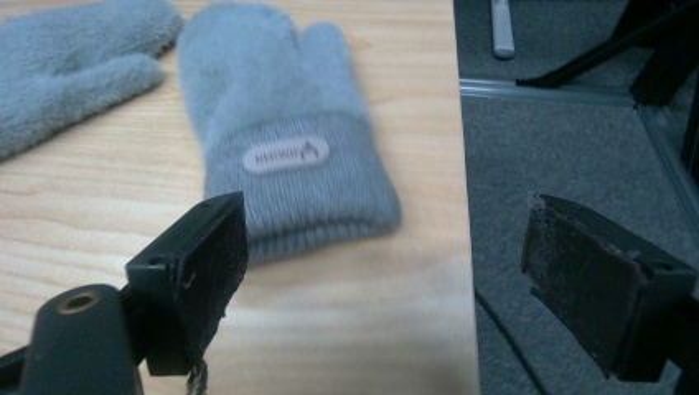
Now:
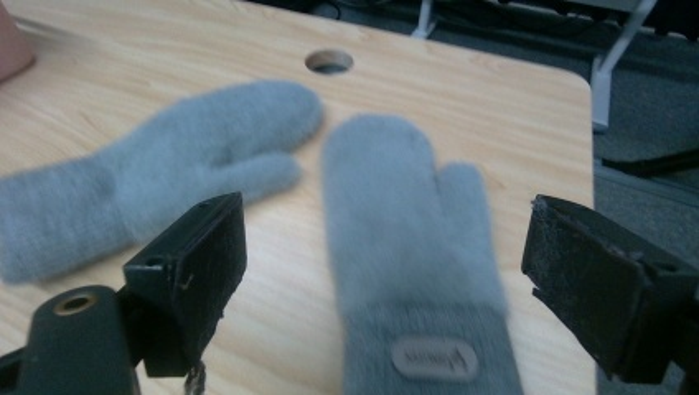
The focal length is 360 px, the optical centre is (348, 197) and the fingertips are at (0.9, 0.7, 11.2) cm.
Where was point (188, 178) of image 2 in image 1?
[25, 87]
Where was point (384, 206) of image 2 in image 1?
[232, 54]
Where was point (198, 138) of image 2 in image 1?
[32, 50]
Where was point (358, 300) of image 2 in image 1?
[217, 139]
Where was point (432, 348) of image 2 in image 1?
[283, 146]
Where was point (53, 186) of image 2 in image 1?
out of view
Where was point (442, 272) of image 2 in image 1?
[293, 92]
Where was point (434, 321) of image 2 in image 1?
[286, 130]
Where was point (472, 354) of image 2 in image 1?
[324, 144]
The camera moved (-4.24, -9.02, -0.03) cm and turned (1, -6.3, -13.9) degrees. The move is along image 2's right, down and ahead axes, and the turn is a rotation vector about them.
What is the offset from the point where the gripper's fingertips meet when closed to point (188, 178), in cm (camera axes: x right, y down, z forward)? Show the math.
Same point in image 1: (25, 87)
Lens distortion: small
With the camera's turn undone = (25, 87) rotated by (-1, 6.3, 13.9) degrees = (123, 39)
Parallax in y = 39 - 178 = -139 px
Pixels from centre = 39 - 197 = -158 px
Depth = (focal length * move down - pixels from centre * move ahead) / parallax = (360 * (-9.02) - (-158) * (-0.03)) / (-139) = (-3247.2 - 4.74) / (-139) = -3251.94 / (-139) = 23.4 cm
Right of the camera = (x - centre x) * depth / focal length = (188 - 348) * 23.4 / 360 = -10.4 cm
Down from the camera = (y - centre y) * depth / focal length = (178 - 197) * 23.4 / 360 = -1.2 cm
From the fingertips = (right, down, depth) - fingertips = (-10.4, -1.2, 23.4) - (0.9, 0.7, 11.2) = (-11.3, -1.9, 12.2) cm
Would closing now pinch that exact spot? no
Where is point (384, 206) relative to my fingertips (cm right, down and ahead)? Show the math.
Same point in image 1: (232, 54)
Lens distortion: small
With the camera's turn undone = (232, 54) rotated by (-1, 6.3, 13.9) degrees = (310, 46)
Parallax in y = 46 - 206 = -160 px
Pixels from centre = 46 - 197 = -151 px
Depth = (focal length * move down - pixels from centre * move ahead) / parallax = (360 * (-9.02) - (-151) * (-0.03)) / (-160) = (-3247.2 - 4.53) / (-160) = -3251.73 / (-160) = 20.3 cm
Right of the camera = (x - centre x) * depth / focal length = (384 - 348) * 20.3 / 360 = 2.0 cm
Down from the camera = (y - centre y) * depth / focal length = (206 - 197) * 20.3 / 360 = 0.5 cm
From the fingertips = (right, down, depth) - fingertips = (2.0, 0.5, 20.3) - (0.9, 0.7, 11.2) = (1.1, -0.2, 9.1) cm
Would closing now pinch that exact spot? no
